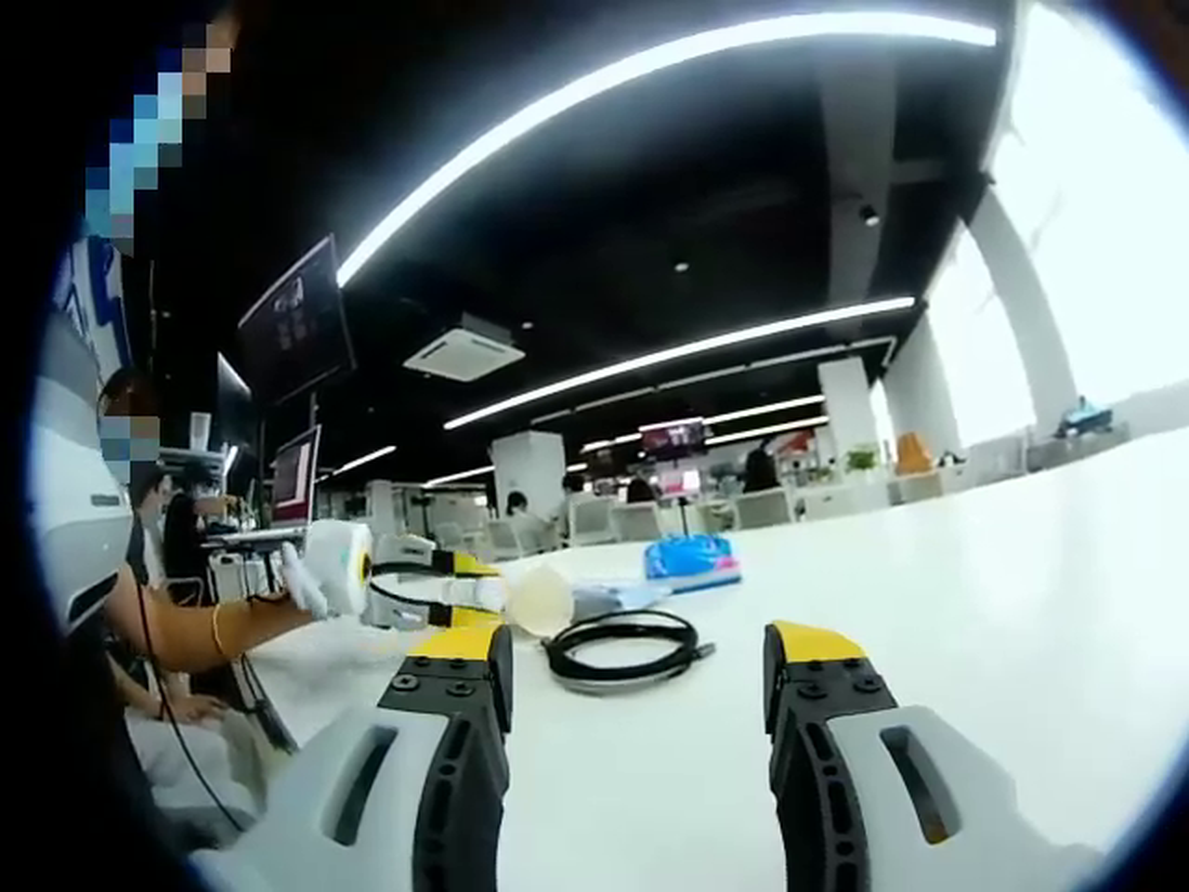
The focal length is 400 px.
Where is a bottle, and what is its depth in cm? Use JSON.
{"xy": [534, 599], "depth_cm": 39.2}
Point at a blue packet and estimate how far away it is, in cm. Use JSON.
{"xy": [692, 558], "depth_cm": 53.8}
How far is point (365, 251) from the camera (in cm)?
189.3
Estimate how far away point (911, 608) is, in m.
0.262
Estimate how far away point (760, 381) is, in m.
5.735
